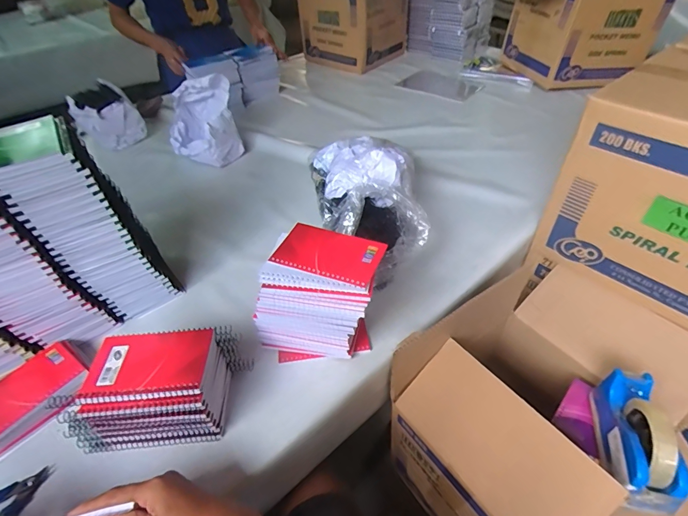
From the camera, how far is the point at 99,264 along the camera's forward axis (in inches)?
20.18

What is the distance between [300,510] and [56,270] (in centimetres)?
46.8

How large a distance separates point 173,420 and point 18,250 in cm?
26.6

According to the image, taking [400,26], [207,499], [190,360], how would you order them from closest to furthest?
[207,499]
[190,360]
[400,26]

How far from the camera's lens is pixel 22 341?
499 mm

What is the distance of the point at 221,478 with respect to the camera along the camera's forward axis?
42.5cm

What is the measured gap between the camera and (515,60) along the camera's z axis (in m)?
1.250

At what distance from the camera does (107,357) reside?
431 millimetres

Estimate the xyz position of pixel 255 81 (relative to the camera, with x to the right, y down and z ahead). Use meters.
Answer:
(-0.278, -0.558, 1.190)

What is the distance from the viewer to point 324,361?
0.522 meters

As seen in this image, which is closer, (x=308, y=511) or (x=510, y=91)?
(x=308, y=511)

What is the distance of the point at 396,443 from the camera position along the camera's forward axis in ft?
2.233

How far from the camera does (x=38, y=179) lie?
16.22 inches

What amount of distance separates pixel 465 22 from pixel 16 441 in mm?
1572

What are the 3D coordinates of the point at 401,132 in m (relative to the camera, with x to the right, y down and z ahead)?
(0.155, -0.340, 1.025)

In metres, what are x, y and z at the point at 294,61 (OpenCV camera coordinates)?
(-0.201, -0.791, 1.519)

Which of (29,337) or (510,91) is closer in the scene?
(29,337)

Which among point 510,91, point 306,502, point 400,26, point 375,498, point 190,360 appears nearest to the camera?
point 190,360

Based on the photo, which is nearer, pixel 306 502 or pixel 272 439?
pixel 272 439

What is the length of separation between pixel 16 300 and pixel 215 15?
1.163 m

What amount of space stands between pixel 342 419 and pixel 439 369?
0.176 metres

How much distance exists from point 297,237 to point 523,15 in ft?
3.781

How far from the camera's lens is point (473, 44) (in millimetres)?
1375
